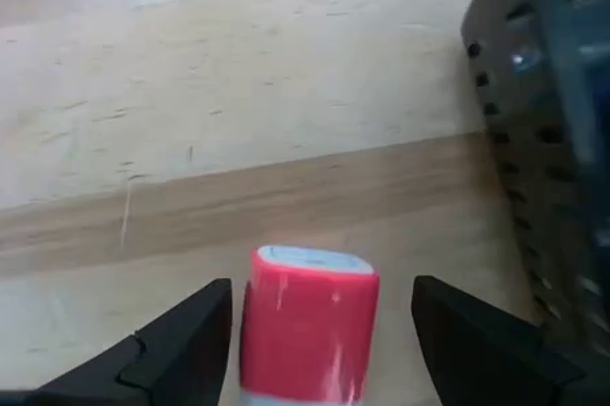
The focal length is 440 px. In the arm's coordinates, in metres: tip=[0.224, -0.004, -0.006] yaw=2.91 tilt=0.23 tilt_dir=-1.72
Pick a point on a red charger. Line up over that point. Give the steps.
Red charger: at (310, 298)
Where the gripper would land: (332, 303)
Offset right in the image ≈ -0.006 m
Offset up in the image ≈ 0.007 m
Image right, in the arm's axes = (cos(yaw), sin(yaw)) = (cos(2.91), sin(2.91)) = (-0.973, 0.230)
Image up, in the arm's axes = (-sin(yaw), cos(yaw)) = (-0.230, -0.973)
Move = offset right · image right + offset up · image up = -0.006 · (-0.973, 0.230) + 0.007 · (-0.230, -0.973) = (0.004, -0.008) m
New position = tip + move = (0.224, -0.004) + (0.004, -0.008) = (0.228, -0.012) m
Distance to move = √(0.004² + (-0.008)²) = 0.009 m
Lined up to begin with (within 0.02 m)? 0.009 < 0.02, so yes
